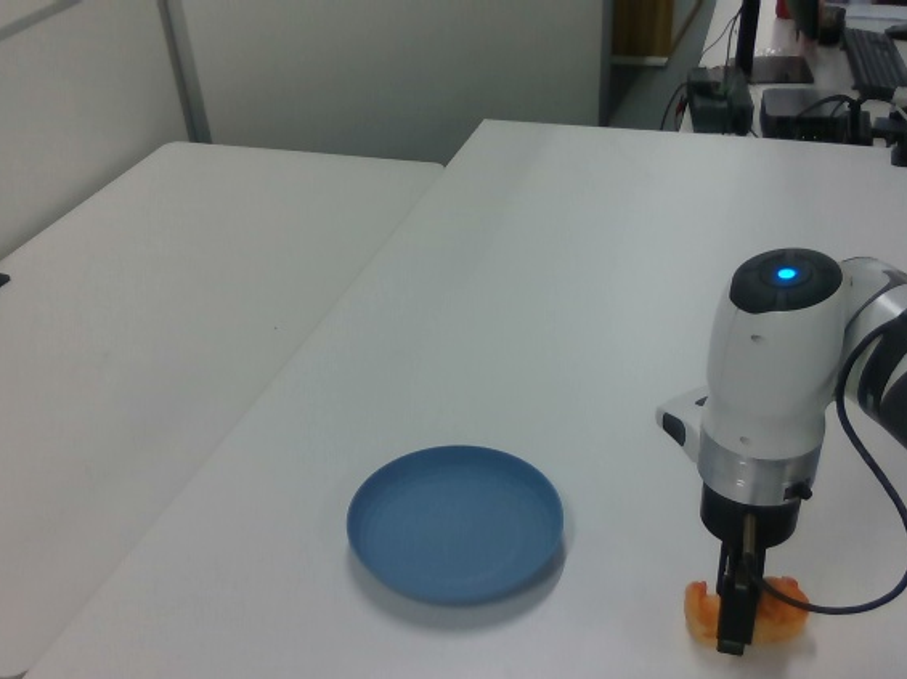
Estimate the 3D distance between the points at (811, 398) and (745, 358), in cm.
5.5
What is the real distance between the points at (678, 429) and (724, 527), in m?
0.08
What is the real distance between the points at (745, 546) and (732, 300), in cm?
21.4
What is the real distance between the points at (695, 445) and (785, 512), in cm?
8.4
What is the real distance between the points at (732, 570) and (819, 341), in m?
0.22
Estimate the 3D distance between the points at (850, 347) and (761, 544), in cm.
17.3
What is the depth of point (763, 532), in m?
0.75
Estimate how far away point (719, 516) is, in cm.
76.1
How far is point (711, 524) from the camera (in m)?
0.77
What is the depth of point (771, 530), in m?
0.75
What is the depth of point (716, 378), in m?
0.69
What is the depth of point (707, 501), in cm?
77.3
